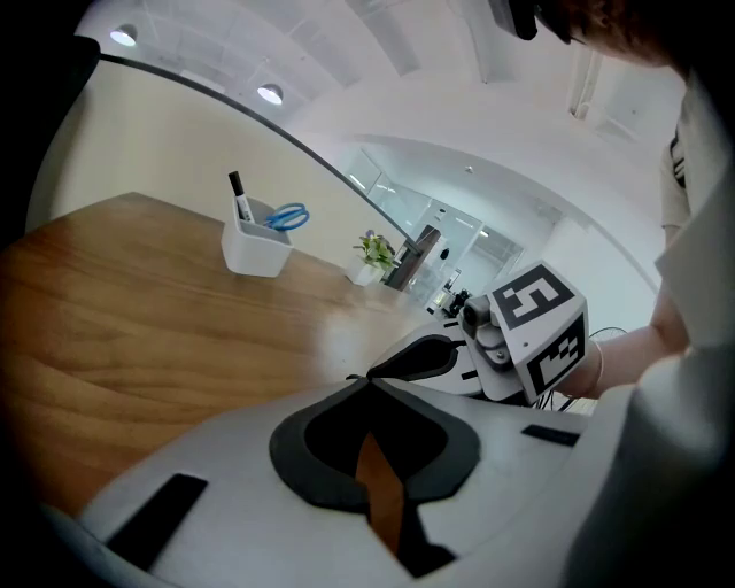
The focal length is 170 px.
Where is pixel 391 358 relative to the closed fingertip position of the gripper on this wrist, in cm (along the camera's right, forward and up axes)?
(1.6, 6.2, -1.4)

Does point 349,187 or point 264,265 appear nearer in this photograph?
point 264,265

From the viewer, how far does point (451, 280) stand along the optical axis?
342.1cm

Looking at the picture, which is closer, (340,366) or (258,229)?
(340,366)

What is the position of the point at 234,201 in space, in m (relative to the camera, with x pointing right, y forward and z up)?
(-0.208, 0.215, 0.145)

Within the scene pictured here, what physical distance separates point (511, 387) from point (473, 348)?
0.049 metres

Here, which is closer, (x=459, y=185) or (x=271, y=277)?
(x=271, y=277)

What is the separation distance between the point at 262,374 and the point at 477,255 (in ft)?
12.987

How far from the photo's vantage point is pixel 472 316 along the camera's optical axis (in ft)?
0.459

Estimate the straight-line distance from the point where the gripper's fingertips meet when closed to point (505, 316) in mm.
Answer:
100

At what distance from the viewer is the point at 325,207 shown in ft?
1.882

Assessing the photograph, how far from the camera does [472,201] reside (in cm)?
278.4

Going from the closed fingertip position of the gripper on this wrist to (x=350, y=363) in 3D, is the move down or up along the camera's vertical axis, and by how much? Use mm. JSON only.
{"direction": "down", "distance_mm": 30}

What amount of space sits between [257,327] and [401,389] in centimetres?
15.3

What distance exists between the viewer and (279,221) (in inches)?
10.60

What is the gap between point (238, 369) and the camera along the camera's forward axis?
0.114 meters

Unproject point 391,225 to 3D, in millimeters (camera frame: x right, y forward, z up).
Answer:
(130, 930, 382)

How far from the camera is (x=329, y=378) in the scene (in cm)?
16.1

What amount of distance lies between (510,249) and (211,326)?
4.104m

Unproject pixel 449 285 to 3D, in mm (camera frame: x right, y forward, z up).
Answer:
(1704, 3421, 175)

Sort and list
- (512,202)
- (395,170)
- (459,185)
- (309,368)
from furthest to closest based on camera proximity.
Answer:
(395,170)
(459,185)
(512,202)
(309,368)

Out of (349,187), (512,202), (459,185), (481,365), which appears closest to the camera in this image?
(481,365)

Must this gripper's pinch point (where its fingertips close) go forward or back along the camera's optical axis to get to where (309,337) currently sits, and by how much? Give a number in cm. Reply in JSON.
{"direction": "forward", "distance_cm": 8.8}

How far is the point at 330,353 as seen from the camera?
19.5cm

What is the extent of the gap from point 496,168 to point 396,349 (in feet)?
6.863

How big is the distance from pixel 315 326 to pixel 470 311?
0.594ft

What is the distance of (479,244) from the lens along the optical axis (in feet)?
10.343
